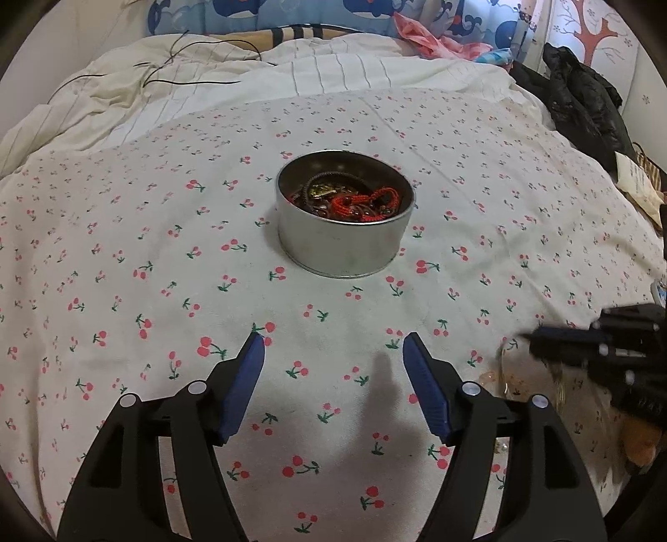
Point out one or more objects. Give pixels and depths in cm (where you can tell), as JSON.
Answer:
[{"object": "red cord bracelet", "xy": [362, 202]}, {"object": "cherry-print sheet", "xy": [124, 259], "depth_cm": 16.1}]

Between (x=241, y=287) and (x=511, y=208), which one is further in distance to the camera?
(x=511, y=208)

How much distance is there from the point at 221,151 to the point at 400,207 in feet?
0.664

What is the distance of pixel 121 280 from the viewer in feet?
0.501

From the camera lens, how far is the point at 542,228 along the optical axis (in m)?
0.209

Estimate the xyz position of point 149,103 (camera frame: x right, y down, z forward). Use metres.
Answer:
(-0.435, -0.401, 0.395)

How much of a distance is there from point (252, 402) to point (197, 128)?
1.216ft

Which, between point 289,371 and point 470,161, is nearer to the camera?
point 289,371

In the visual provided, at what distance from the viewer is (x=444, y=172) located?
25.0 cm

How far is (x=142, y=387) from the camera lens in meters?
0.117

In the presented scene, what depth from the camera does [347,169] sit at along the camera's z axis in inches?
8.09

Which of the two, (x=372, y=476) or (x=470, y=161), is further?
(x=470, y=161)

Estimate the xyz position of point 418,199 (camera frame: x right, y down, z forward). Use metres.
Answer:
(0.081, -0.068, 0.226)

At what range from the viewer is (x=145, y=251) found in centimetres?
16.6

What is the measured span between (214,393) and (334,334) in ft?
0.278

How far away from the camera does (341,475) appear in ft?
0.332

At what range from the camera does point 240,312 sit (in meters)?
0.151

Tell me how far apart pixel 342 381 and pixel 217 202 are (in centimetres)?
17.8
